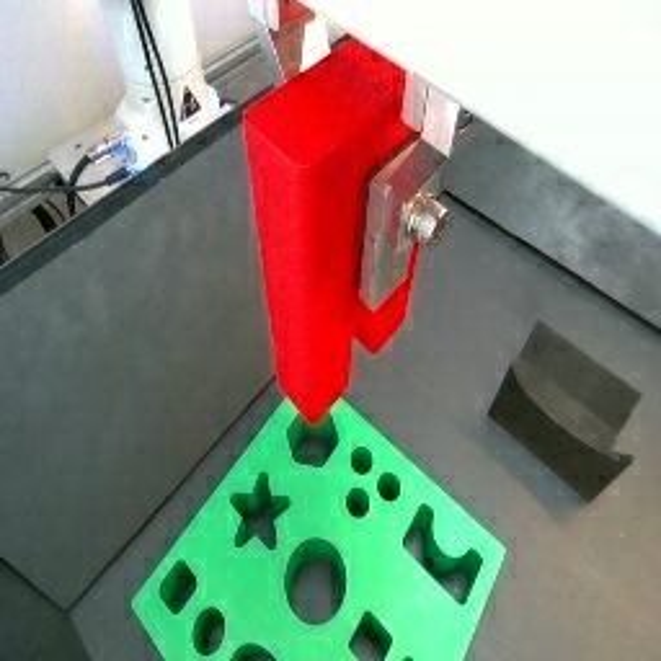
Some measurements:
### Is the curved notch at <566, 404> or the red block at <316, 246> the nearer one?
red block

### What's the depth to point <182, 391>? Give it in centimetres. Just the number.
42.9

### what is distance of the green board at <324, 556> to the camera
Give it in centimetres. Just the number.
38.5

### Kindly provide the distance between the red block at <316, 246> and the curved notch at <566, 404>. Give it in centimetres. Just the number.
45.4

### I need to know which is nearer the camera, point <491, 556> or point <561, 300>.
point <491, 556>

### Which is the closer of the two, point <386, 285> or point <197, 497>?
point <386, 285>

### Please identify which of point <592, 251> and point <605, 478> is nearest the camera.
point <605, 478>

